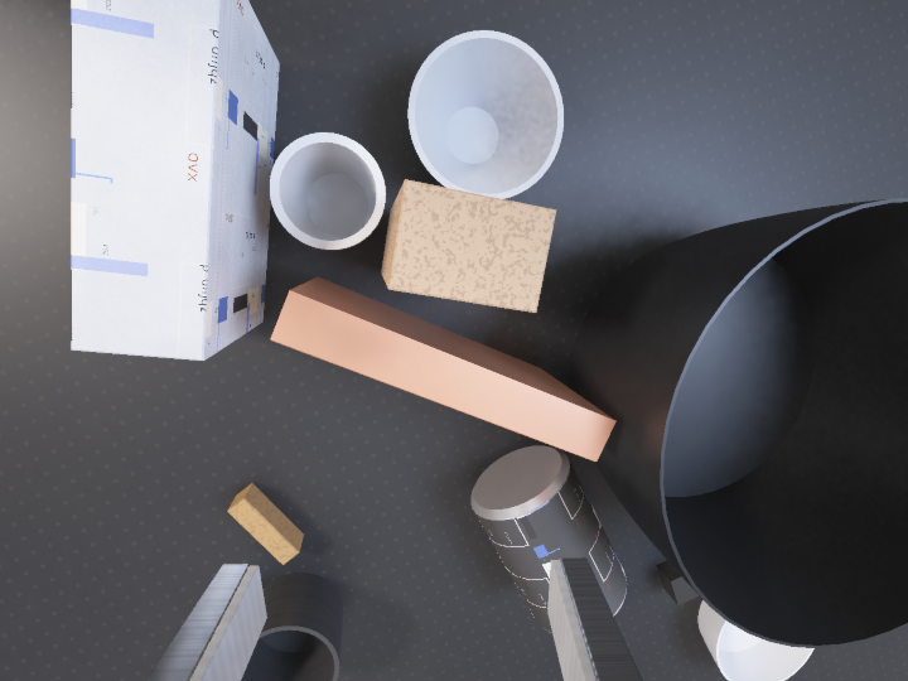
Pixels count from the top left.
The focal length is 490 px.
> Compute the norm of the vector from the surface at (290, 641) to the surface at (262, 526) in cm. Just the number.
10.9
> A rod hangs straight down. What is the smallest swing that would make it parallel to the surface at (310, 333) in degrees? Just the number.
90
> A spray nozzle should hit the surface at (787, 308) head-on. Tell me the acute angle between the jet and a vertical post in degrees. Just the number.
0
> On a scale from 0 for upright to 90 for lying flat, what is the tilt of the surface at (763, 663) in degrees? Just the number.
13
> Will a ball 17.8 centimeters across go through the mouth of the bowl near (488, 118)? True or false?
false
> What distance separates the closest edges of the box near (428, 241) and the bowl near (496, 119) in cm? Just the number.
1.2
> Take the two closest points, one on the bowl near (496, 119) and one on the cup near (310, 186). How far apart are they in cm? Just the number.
2.6
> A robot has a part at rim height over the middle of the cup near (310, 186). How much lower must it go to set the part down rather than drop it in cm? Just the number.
6.9
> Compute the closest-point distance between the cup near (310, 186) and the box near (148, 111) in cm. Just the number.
1.3
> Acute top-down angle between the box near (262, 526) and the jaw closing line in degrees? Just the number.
54
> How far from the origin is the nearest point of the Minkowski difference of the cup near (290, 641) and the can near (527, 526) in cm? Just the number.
12.1
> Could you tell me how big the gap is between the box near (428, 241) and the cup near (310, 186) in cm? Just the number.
0.5
